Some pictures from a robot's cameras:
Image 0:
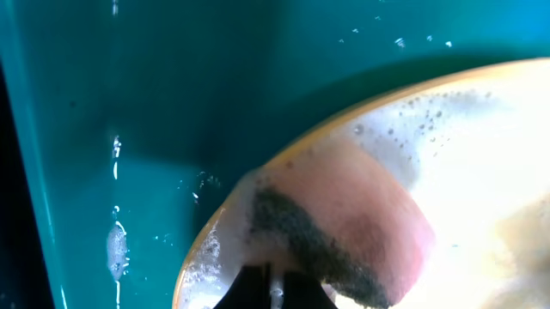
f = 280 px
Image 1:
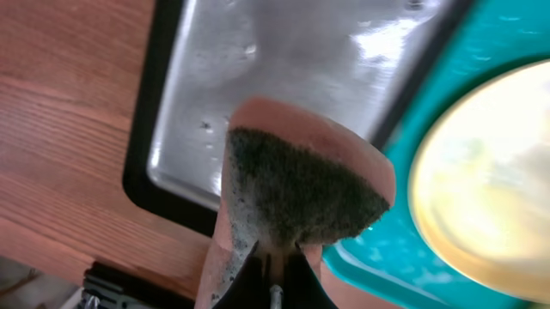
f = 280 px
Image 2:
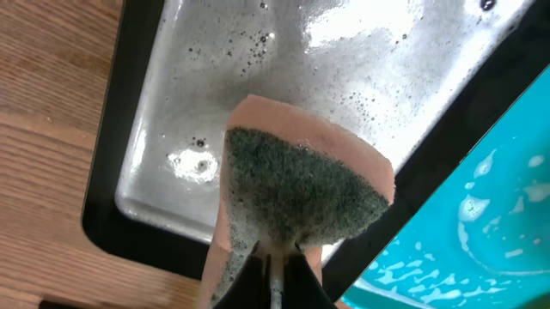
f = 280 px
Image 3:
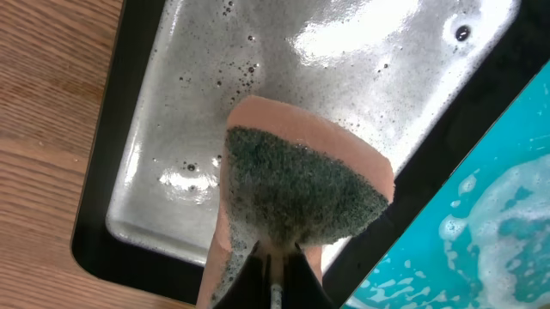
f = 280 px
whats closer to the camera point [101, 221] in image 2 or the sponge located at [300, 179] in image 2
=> Should be the sponge located at [300, 179] in image 2.
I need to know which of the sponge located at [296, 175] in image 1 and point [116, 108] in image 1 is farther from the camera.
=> Point [116, 108] in image 1, it's more distant.
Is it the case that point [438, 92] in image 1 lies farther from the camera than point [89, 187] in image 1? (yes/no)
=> no
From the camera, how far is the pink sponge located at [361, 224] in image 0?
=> It's roughly 0.102 m from the lens.
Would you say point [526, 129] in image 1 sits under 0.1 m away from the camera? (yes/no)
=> no
